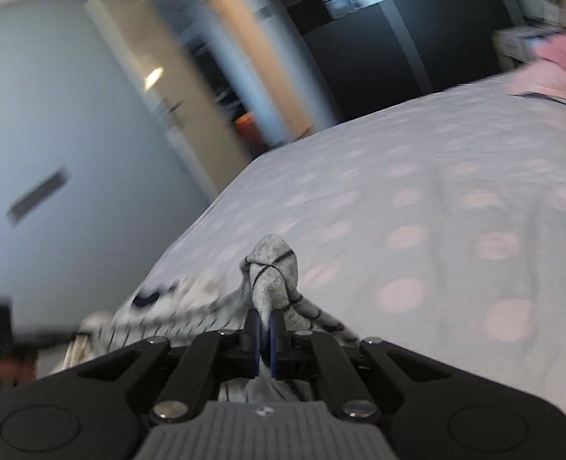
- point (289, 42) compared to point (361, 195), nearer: Point (361, 195)
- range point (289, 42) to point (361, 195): 5.9 ft
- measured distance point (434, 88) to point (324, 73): 2.6 ft
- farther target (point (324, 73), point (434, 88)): Point (324, 73)
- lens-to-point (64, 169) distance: 4.9 ft
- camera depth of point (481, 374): 0.9 ft
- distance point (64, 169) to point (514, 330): 6.6 ft
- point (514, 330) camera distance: 1.0 ft
